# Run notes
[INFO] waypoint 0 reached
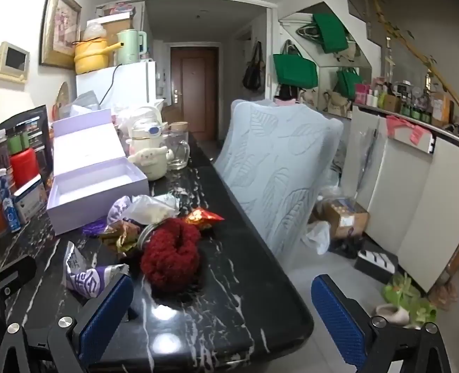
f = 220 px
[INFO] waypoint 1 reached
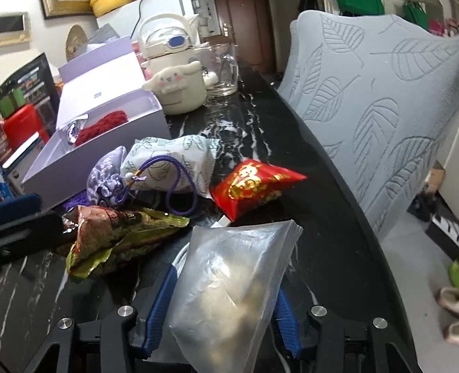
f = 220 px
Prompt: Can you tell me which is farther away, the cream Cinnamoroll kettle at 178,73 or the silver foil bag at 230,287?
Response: The farther one is the cream Cinnamoroll kettle.

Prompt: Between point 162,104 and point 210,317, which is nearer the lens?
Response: Point 210,317.

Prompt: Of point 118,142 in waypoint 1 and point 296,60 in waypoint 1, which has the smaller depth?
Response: Point 118,142 in waypoint 1 is closer to the camera.

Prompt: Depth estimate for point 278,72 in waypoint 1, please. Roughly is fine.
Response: That's 3.46 metres.

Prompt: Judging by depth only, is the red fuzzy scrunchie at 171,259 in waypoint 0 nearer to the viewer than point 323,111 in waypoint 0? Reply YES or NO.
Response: YES

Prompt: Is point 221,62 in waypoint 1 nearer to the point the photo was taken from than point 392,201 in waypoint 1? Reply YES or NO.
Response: NO

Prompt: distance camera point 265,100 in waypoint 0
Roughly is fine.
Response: Estimated at 1.02 metres.

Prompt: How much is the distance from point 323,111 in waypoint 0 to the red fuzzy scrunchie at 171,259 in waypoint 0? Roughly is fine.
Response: About 2.50 metres apart.

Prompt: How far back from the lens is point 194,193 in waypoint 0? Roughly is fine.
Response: Depth: 0.49 metres.

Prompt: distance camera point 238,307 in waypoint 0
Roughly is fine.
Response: 0.22 metres.

